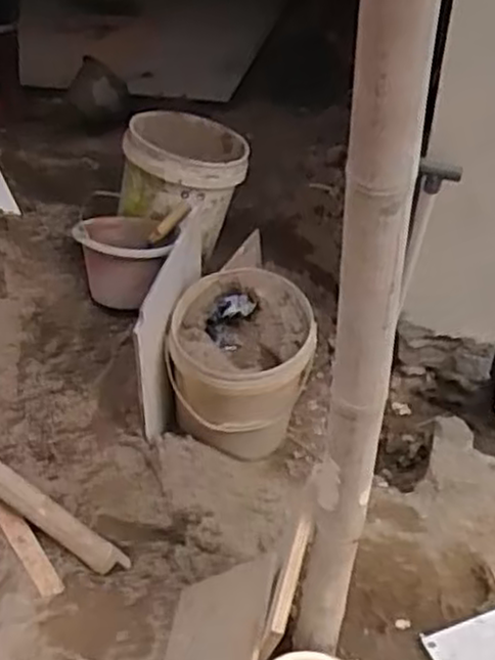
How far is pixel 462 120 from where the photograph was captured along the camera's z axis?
1796 mm

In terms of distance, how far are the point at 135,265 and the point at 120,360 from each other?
23.4 cm

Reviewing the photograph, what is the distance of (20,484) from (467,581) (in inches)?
38.84

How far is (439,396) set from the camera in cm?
236.4

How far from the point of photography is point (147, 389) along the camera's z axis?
183.4 cm

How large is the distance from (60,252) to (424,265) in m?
0.95

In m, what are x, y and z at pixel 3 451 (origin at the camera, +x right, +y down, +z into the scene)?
(-0.548, 0.274, 1.682)

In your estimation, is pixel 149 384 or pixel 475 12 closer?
pixel 475 12

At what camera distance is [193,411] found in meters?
1.85

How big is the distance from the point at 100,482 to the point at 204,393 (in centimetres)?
31.9

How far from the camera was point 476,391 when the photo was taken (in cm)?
229.0

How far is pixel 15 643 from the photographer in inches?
60.93

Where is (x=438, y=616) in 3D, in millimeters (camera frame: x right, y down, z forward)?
(395, 605, 1684)

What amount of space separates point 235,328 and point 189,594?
2.125 ft

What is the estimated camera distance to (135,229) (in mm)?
2069

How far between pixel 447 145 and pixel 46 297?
0.99 meters

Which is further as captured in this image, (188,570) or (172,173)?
(172,173)

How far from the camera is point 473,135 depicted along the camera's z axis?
71.68 inches

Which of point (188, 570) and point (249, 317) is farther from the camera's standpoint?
point (249, 317)

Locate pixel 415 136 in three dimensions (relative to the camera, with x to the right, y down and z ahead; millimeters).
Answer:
(148, -173, 737)

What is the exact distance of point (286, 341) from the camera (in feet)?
6.08

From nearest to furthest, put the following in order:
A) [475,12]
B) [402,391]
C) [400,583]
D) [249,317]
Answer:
[475,12], [400,583], [249,317], [402,391]

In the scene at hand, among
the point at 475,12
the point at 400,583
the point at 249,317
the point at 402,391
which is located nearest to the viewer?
the point at 475,12
